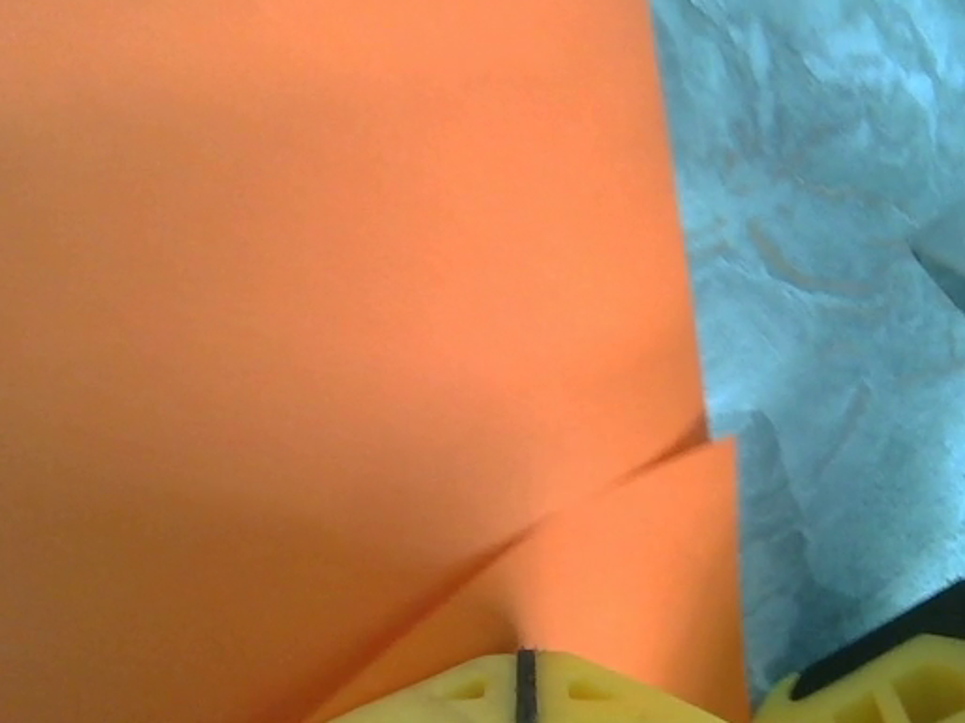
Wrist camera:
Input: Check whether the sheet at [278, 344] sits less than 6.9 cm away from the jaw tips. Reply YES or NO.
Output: YES
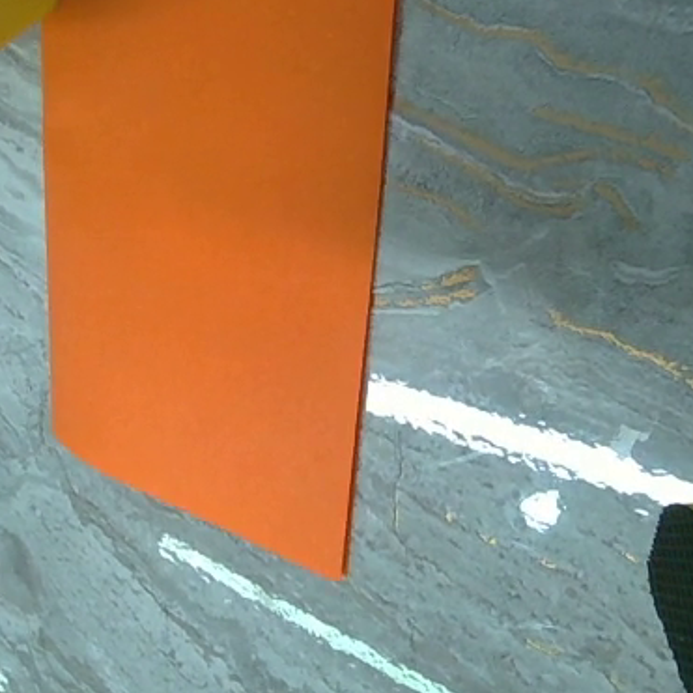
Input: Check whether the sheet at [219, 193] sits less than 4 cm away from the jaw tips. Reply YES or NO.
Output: NO
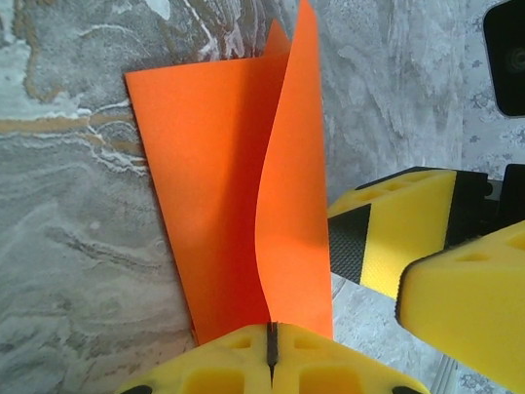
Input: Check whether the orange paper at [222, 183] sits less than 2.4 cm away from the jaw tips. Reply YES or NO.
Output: NO
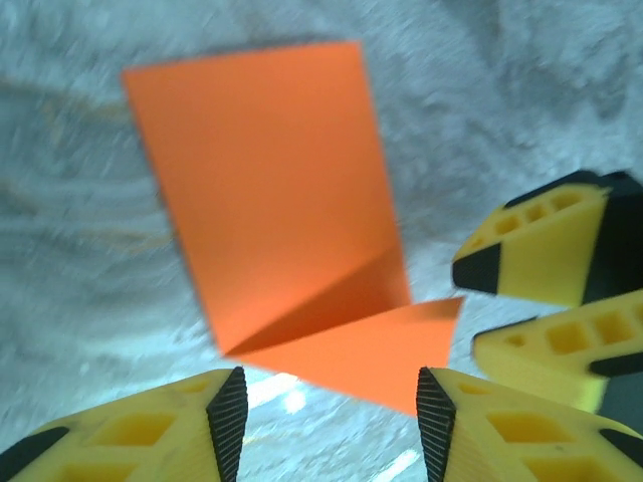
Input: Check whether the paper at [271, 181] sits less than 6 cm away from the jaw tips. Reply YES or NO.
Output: NO
